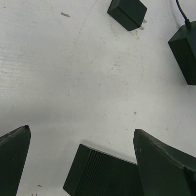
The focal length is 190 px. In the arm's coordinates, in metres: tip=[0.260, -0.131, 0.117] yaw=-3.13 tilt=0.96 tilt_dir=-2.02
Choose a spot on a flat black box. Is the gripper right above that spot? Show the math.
Flat black box: at (102, 179)
Where the gripper would land: (37, 118)
Offset right in the picture ≈ 0.082 m
Offset up in the picture ≈ -0.087 m
Picture right, in the arm's axes = (cos(yaw), sin(yaw)) = (cos(-3.13), sin(-3.13)) = (-1.000, -0.012)
Picture up, in the arm's axes = (-sin(yaw), cos(yaw)) = (0.012, -1.000)
Move = offset right * picture right + offset up * picture up = 0.082 * (-1.000, -0.012) + (-0.087) * (0.012, -1.000) = (-0.083, 0.086) m
Goal = tip + move = (0.260, -0.131) + (-0.083, 0.086) = (0.177, -0.045) m
Distance to move = sqrt((-0.083)^2 + 0.086^2) = 0.120 m
Lined up (within 0.02 m)? 0.120 >= 0.02, so no
